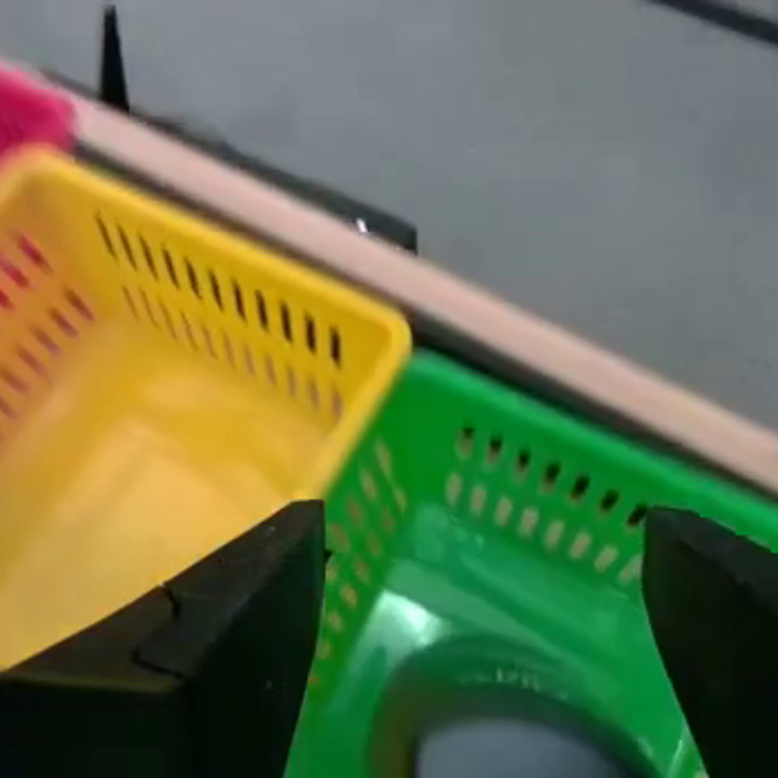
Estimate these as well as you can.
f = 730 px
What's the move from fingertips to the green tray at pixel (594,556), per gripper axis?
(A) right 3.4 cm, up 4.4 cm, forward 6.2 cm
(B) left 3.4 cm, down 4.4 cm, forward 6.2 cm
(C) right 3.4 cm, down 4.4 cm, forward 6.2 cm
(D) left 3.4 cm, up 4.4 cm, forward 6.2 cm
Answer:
(C)
